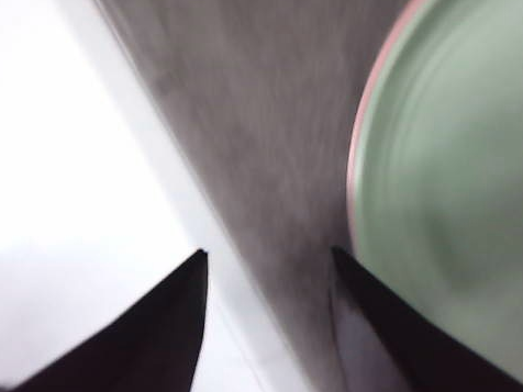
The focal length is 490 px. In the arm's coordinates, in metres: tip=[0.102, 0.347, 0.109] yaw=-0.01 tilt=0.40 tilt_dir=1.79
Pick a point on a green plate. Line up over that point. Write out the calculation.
Green plate: at (479, 165)
Going straight down, the gripper lands at: (288, 218)
Gap right in the image ~ 0.078 m
Gap up in the image ~ 0.025 m
Image right, in the arm's axes = (cos(yaw), sin(yaw)) = (cos(-0.01), sin(-0.01)) = (1.000, -0.010)
Image up, in the arm's axes = (-sin(yaw), cos(yaw)) = (0.010, 1.000)
Move = gap right * image right + gap up * image up = 0.078 * (1.000, -0.010) + 0.025 * (0.010, 1.000) = (0.078, 0.024) m
Target = tip + move = (0.102, 0.347) + (0.078, 0.024) = (0.180, 0.371) m
Distance to move = sqrt(0.078**2 + 0.024**2) = 0.082 m
Lined up to begin with (within 0.02 m)? 0.082 >= 0.02, so no
